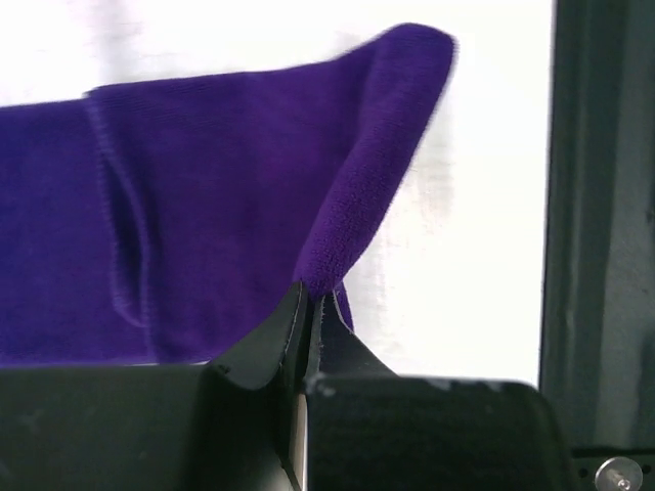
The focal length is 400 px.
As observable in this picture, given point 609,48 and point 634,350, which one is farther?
point 634,350

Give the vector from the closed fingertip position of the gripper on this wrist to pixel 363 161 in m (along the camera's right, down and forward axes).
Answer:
(0.021, -0.054, 0.017)

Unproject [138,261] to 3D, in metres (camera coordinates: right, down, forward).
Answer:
(-0.103, 0.006, 0.221)

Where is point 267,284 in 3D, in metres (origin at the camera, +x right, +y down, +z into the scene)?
(-0.032, 0.019, 0.223)

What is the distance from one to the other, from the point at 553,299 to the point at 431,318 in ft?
0.243

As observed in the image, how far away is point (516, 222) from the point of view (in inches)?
9.10

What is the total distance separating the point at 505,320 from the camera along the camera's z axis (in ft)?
0.784

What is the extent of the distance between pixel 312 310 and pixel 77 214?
17.0 centimetres

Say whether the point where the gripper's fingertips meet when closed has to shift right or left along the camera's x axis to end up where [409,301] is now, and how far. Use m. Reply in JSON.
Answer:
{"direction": "right", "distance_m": 0.054}

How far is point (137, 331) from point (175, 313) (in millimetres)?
26

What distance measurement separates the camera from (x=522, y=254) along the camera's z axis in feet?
0.767

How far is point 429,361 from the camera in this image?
0.241 metres

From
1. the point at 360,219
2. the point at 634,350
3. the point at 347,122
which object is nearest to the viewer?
the point at 360,219

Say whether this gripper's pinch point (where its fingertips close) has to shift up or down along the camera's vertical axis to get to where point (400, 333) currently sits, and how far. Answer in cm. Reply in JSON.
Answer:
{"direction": "down", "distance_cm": 3.2}

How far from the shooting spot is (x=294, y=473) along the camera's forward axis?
7.9 centimetres

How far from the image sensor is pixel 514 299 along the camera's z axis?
23.7 centimetres

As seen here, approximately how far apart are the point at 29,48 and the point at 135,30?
0.057 m

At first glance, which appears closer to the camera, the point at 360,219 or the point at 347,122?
the point at 360,219

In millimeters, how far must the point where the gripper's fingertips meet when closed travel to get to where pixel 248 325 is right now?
88

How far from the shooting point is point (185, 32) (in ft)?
0.698

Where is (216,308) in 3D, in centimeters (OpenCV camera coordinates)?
(-6.0, 3.2, 22.4)

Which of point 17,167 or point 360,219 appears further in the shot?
point 17,167

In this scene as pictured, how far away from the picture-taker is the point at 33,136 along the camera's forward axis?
0.211m

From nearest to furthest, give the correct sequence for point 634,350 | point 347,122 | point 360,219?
point 360,219 < point 347,122 < point 634,350

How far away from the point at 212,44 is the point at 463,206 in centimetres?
16.4

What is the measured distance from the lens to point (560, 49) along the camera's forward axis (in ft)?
0.720

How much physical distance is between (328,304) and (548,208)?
173mm
